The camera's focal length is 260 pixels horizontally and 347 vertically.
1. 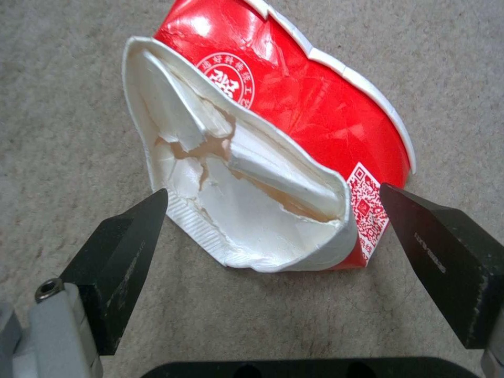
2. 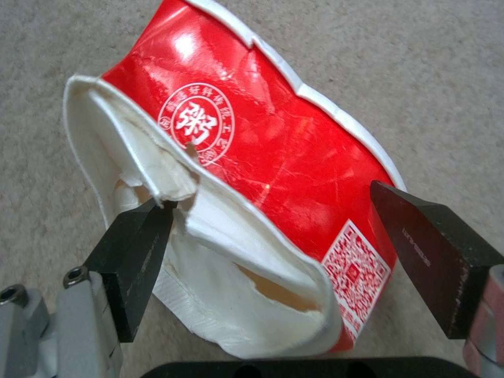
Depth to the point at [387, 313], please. 5.2 inches
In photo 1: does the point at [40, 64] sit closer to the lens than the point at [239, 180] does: no
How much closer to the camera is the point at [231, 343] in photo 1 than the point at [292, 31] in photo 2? 1.1 inches
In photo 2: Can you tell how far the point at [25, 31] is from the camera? 5.7 inches
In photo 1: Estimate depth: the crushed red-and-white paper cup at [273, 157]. 4.3 inches
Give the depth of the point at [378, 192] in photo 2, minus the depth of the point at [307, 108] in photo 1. -0.9 inches
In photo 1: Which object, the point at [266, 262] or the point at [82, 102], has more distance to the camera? the point at [82, 102]
